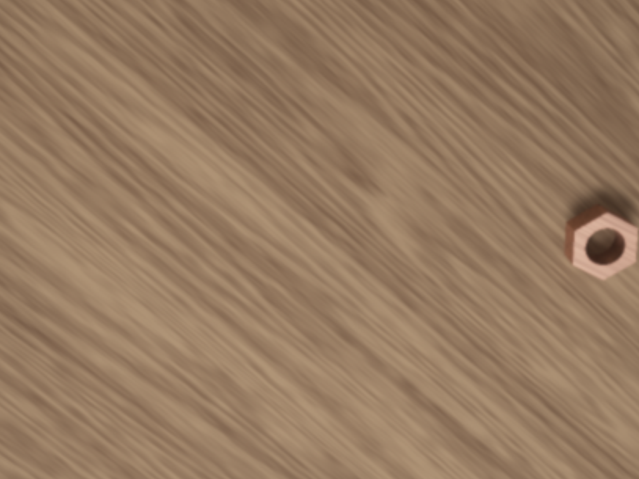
<question>Camera distance of the nut @ x=613, y=255?</question>
<answer>393 millimeters</answer>
<question>What depth would a depth sensor at the camera report for point x=507, y=107?</question>
<answer>380 millimeters</answer>
<question>I need to know: is point x=481, y=275 over 1000 millimeters from the camera? Write 1 for yes and 0 for no.</question>
<answer>0</answer>
<question>In three-dimensional space, how far apart are point x=314, y=149 and the nut @ x=613, y=255?</question>
<answer>134 millimeters</answer>
<question>Guess how far point x=314, y=149 is from the lens.</question>
<answer>383 millimeters</answer>
<question>Quick one: depth of point x=269, y=181?</question>
<answer>387 millimeters</answer>
